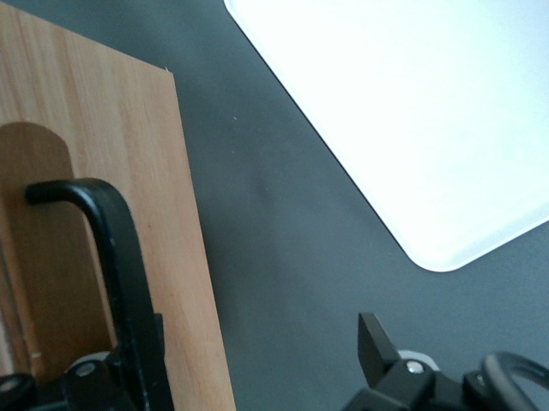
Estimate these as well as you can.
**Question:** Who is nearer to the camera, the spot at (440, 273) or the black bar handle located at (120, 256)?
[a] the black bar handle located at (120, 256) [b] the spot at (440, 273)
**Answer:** [a] the black bar handle located at (120, 256)

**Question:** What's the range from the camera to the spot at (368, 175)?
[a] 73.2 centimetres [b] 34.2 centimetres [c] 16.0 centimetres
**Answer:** [b] 34.2 centimetres

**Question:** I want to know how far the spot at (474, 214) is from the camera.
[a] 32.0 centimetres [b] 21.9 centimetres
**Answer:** [a] 32.0 centimetres

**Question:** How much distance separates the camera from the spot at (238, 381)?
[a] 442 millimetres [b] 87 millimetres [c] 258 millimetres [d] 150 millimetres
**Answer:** [a] 442 millimetres

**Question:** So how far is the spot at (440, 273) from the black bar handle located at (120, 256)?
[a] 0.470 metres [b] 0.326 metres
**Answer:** [b] 0.326 metres

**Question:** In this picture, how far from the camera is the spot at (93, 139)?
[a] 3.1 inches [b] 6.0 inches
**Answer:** [b] 6.0 inches

